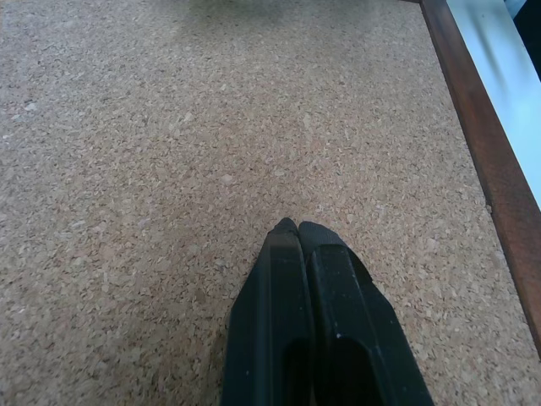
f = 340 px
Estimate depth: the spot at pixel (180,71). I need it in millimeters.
I'd estimate 152 millimeters.
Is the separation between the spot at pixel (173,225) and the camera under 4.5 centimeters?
No.
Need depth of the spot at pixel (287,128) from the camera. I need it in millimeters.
The spot at pixel (287,128) sits about 137 millimeters away.
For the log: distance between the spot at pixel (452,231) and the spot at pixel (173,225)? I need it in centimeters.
9.5 centimeters or so.
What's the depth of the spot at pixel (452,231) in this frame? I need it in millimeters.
It's about 116 millimeters away.
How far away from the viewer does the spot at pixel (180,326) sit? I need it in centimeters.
Its depth is about 8.9 centimeters.
